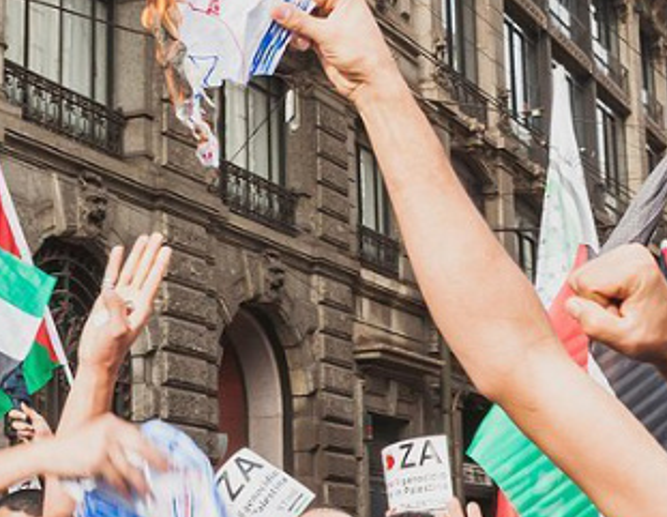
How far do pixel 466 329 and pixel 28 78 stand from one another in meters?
11.1

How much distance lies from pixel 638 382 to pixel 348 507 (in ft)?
38.2

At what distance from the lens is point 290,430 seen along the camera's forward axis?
1574 cm

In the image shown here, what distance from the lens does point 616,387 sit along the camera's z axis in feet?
15.2

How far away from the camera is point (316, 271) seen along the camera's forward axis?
16274 mm

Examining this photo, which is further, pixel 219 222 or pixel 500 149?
pixel 500 149

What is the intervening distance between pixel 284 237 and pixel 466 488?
7283 mm

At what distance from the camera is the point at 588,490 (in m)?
1.97

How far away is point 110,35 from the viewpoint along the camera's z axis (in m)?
14.0

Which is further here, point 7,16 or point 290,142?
point 290,142

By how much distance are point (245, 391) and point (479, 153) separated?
7197 millimetres

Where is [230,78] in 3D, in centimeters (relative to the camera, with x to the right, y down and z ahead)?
(-29, -50, 354)

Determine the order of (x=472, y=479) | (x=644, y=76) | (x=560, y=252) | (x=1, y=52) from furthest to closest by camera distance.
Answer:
(x=644, y=76) > (x=472, y=479) > (x=1, y=52) > (x=560, y=252)

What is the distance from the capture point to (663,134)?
31961mm

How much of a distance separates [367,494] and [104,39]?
6.88m

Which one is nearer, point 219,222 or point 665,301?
point 665,301

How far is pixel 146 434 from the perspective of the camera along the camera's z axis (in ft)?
8.12

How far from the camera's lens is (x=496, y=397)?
207 cm

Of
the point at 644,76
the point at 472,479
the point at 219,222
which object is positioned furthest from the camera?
the point at 644,76

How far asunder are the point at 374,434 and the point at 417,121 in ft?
51.9

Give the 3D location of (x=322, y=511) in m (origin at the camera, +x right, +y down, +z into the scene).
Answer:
(-0.04, 1.03, 5.08)

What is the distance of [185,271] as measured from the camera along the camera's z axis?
1359 cm

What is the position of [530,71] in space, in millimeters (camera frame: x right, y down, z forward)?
(3902, -3681, 24967)
